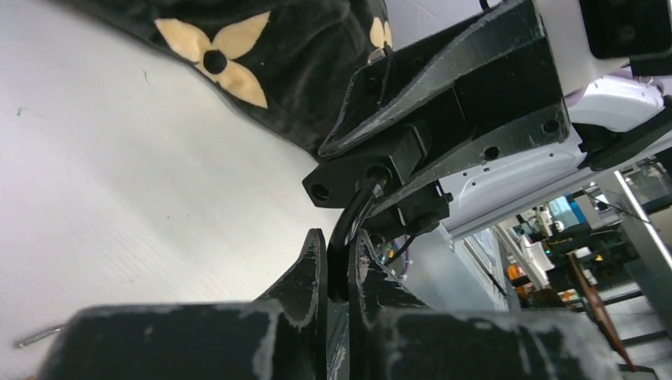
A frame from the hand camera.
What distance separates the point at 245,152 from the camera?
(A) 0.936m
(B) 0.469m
B
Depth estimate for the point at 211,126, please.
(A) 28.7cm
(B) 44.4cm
B
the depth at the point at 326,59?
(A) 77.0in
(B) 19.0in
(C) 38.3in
B
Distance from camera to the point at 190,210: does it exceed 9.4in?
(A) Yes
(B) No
A
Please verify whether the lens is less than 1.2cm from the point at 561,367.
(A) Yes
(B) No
B
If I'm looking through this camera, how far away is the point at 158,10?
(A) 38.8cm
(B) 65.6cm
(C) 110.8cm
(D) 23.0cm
A
